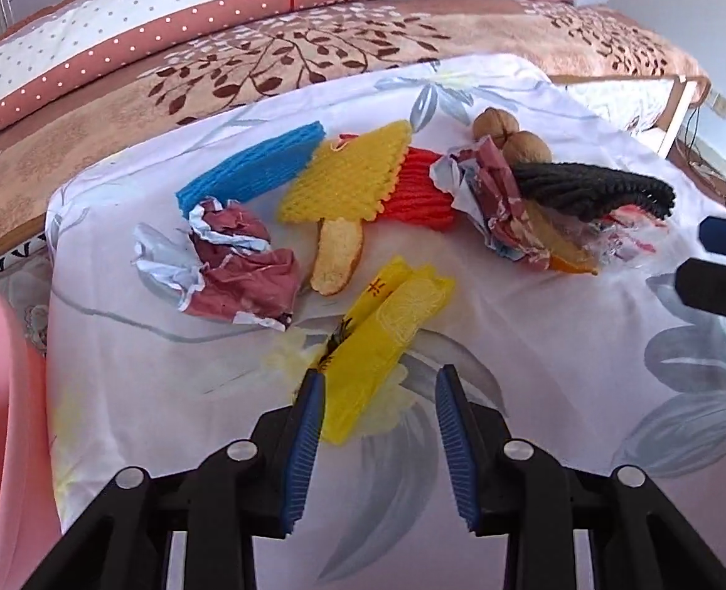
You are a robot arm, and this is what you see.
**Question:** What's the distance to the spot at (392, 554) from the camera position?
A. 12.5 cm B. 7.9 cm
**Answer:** A

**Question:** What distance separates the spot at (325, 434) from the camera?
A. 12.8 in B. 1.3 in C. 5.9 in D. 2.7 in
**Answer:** C

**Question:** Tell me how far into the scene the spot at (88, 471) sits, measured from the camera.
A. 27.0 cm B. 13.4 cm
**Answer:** B

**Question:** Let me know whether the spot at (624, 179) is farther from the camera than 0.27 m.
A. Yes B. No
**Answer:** B

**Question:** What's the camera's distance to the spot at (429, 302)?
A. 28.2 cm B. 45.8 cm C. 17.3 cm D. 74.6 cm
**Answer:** C

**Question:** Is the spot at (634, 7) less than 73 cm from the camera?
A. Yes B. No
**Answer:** B

